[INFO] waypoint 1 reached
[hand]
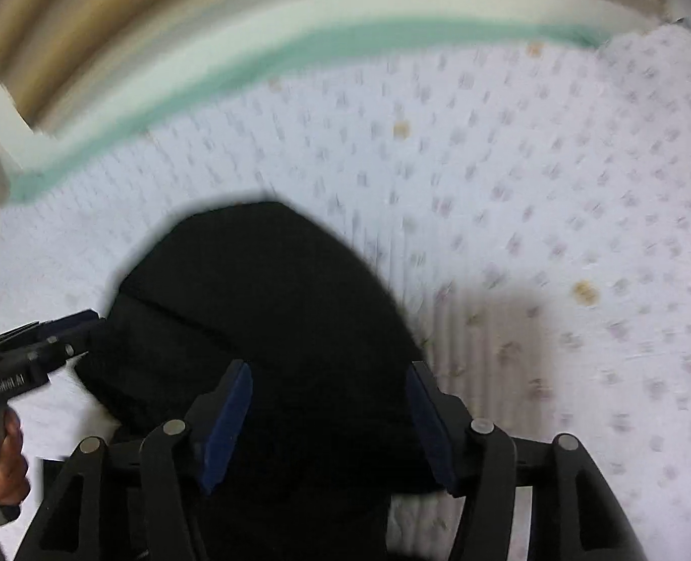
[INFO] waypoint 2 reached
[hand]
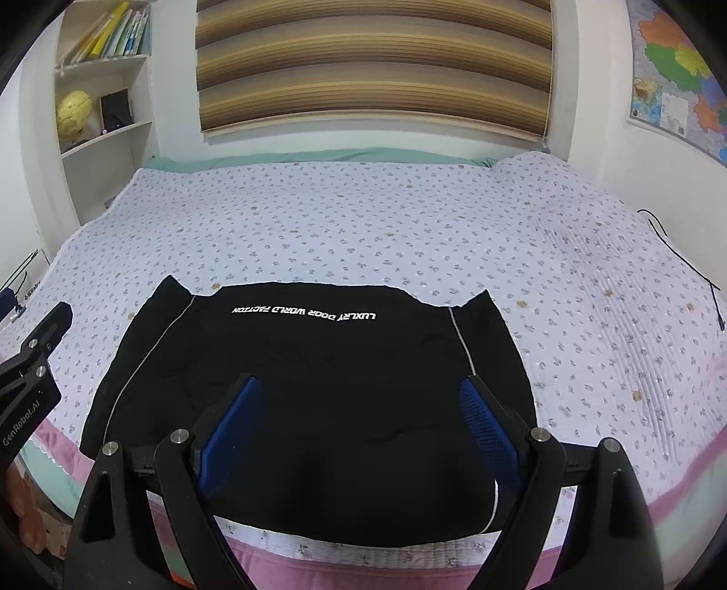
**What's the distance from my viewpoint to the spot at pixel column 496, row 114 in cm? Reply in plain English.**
86.0 centimeters.

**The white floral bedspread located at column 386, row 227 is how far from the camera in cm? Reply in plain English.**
67.4 centimeters from the camera.

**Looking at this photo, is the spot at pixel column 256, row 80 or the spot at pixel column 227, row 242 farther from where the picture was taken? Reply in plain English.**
The spot at pixel column 256, row 80 sits farther back.

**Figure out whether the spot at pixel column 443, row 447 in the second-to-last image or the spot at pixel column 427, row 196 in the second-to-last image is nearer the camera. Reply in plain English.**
The spot at pixel column 443, row 447 in the second-to-last image, it seems.

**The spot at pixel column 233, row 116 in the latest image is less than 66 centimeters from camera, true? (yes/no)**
no

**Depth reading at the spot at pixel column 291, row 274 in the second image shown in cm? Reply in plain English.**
It's about 55.3 centimeters away.

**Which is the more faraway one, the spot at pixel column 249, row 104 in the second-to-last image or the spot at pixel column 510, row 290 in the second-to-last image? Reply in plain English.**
My answer is the spot at pixel column 249, row 104 in the second-to-last image.

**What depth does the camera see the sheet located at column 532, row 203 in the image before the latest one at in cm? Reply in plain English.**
Maybe 19.2 centimeters.

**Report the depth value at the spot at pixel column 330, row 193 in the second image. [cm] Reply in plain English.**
81.0 centimeters or so.

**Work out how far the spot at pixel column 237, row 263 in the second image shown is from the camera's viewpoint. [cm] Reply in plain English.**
The camera is 57.5 centimeters from the spot at pixel column 237, row 263 in the second image shown.

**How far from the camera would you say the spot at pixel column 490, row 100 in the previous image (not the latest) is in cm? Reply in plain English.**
The camera is 23.1 centimeters from the spot at pixel column 490, row 100 in the previous image (not the latest).

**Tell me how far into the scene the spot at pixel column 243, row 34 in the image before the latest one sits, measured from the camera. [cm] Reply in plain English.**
About 34.5 centimeters from the camera.

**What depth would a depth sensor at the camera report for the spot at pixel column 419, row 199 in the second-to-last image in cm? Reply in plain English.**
I'd say 22.1 centimeters.

